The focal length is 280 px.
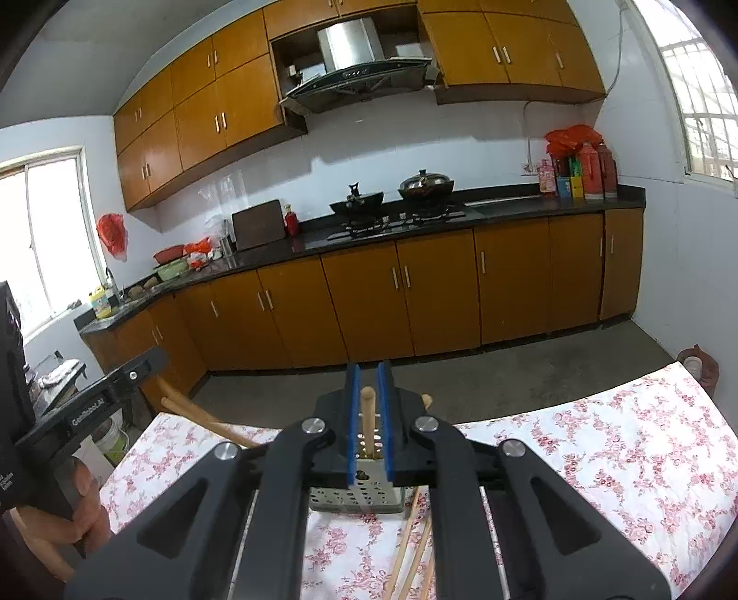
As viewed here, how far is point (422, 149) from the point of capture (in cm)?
161.1

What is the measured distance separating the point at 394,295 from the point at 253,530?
140.3 centimetres

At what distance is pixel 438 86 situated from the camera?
1282mm

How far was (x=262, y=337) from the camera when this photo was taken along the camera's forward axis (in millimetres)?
1649

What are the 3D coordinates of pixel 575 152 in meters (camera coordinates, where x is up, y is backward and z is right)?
(0.926, -1.220, 1.291)

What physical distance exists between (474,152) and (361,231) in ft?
3.136

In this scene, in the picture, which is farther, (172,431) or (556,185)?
(556,185)

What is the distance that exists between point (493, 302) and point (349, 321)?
77.4 cm

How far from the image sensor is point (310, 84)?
1.136 meters

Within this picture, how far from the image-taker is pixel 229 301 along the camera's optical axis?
5.153ft

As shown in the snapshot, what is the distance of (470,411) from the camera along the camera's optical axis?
3.831 feet

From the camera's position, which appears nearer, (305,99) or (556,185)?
(305,99)

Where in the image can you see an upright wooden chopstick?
(368, 425)

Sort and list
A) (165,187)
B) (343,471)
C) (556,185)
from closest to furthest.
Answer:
(343,471) < (556,185) < (165,187)

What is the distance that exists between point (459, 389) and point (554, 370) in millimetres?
529

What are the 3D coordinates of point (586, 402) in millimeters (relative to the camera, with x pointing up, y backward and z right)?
(-171, -351, 372)

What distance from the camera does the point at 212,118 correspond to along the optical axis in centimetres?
130.9

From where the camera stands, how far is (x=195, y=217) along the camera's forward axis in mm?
1997
